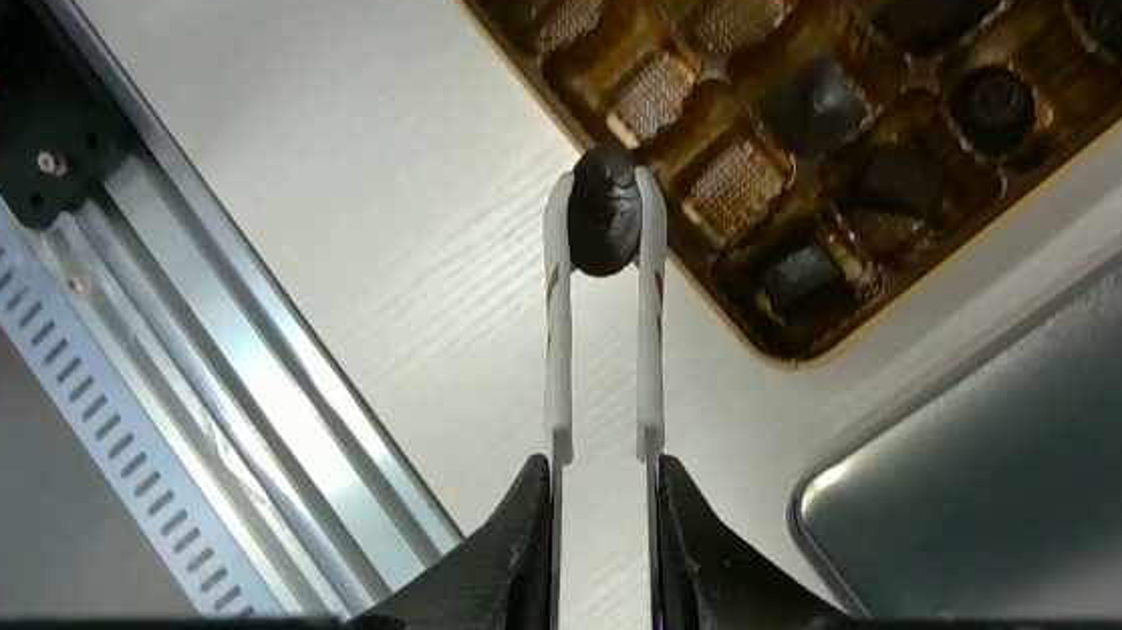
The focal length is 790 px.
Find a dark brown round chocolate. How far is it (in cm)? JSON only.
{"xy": [994, 105], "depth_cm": 24.3}
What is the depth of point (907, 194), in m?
0.242
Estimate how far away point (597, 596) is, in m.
0.318
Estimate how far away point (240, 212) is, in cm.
34.2
